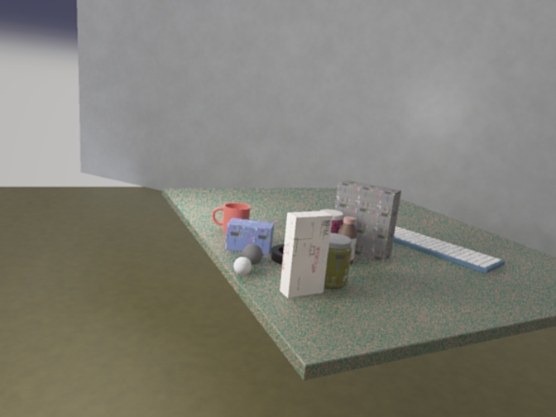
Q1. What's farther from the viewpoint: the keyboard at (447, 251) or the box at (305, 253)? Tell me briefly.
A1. The keyboard is further.

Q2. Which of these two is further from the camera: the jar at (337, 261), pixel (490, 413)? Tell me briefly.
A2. It would be pixel (490, 413).

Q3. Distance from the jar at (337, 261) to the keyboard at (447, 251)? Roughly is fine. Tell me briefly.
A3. Roughly 0.5 metres.

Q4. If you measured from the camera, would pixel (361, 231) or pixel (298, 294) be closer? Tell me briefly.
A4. Closer: pixel (298, 294)

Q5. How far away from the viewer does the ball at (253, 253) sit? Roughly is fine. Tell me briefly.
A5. That's 1.1 metres.

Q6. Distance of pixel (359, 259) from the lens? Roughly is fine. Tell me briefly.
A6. Looks like 1.3 metres.

